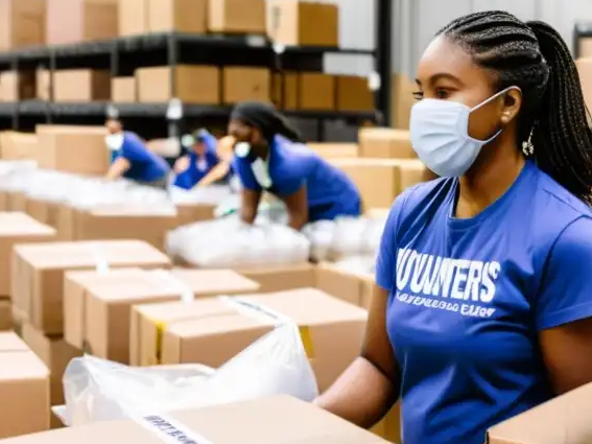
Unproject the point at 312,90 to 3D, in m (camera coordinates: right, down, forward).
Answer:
(0.15, -1.16, 9.08)

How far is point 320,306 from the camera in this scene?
287 cm

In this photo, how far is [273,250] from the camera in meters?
4.15

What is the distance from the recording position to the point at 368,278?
354 cm

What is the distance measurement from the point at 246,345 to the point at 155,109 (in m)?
6.29

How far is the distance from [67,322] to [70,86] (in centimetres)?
715

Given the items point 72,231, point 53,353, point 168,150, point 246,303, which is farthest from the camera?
point 168,150

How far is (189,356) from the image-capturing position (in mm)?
2519

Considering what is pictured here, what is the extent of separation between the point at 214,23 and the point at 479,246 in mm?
6988

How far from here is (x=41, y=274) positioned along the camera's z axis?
345cm

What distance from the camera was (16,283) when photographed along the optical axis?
381 cm

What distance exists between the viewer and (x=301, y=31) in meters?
8.63

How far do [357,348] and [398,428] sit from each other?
0.79 ft

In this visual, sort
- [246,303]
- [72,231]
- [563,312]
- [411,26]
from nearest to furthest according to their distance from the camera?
[563,312]
[246,303]
[72,231]
[411,26]

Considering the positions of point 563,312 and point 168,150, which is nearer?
point 563,312

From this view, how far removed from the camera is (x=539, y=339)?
1.50 metres

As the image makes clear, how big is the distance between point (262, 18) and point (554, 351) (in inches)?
287

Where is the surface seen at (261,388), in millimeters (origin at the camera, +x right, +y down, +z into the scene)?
(-54, 262, 1618)

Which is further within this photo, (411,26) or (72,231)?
(411,26)

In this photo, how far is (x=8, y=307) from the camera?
3.98 m

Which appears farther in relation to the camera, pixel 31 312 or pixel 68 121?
pixel 68 121

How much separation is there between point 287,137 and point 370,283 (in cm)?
157

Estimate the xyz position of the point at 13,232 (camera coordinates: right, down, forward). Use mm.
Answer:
(-1072, 40, 3976)
